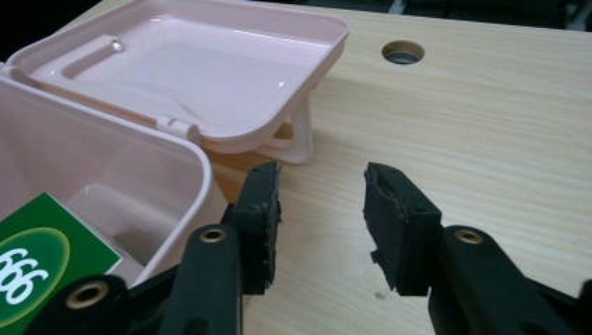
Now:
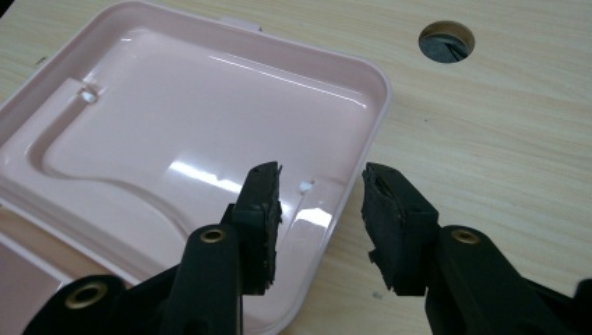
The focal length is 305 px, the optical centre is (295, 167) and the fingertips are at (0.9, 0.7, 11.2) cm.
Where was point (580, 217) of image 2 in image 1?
[518, 160]
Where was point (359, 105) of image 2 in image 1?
[326, 47]
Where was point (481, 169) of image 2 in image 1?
[434, 130]
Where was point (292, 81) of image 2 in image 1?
[277, 38]
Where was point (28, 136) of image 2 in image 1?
[66, 60]
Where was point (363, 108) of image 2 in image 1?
[328, 47]
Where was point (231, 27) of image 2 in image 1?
[233, 3]
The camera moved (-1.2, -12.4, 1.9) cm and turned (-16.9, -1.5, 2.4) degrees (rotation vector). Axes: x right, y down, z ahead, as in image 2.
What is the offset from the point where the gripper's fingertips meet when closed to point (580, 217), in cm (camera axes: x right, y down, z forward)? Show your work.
Match in image 1: (518, 160)
Lens distortion: small
Without the rotation = (518, 160) rotated by (16.9, 1.5, -2.4) degrees = (542, 55)
Shift in y = 55 - 217 = -162 px
Pixels from centre = 55 - 167 = -112 px
Depth = (focal length * move down - pixels from centre * move ahead) / shift = (305 * (-12.4) - (-112) * 1.9) / (-162) = (-3782 - (-212.8)) / (-162) = -3569.2 / (-162) = 22.0 cm
Right of the camera: about 20.8 cm
Down from the camera: about 3.7 cm
From the fingertips = (right, down, depth) - fingertips = (20.8, 3.7, 22.0) - (0.9, 0.7, 11.2) = (19.9, 3.0, 10.8) cm
Would closing now pinch that exact spot? no
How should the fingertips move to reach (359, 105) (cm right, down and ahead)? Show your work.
Match in image 1: (326, 47)
Lens distortion: small
Without the rotation = (326, 47) rotated by (16.9, 1.5, -2.4) degrees = (333, -77)
Shift in y = -77 - 105 = -182 px
Pixels from centre = -77 - 167 = -244 px
Depth = (focal length * move down - pixels from centre * move ahead) / shift = (305 * (-12.4) - (-244) * 1.9) / (-182) = (-3782 - (-463.6)) / (-182) = -3318.4 / (-182) = 18.2 cm
Right of the camera = (x - centre x) * depth / focal length = (359 - 295) * 18.2 / 305 = 3.8 cm
Down from the camera = (y - centre y) * depth / focal length = (105 - 167) * 18.2 / 305 = -3.7 cm
From the fingertips = (right, down, depth) - fingertips = (3.8, -3.7, 18.2) - (0.9, 0.7, 11.2) = (2.9, -4.4, 7.0) cm
Would closing now pinch that exact spot? no
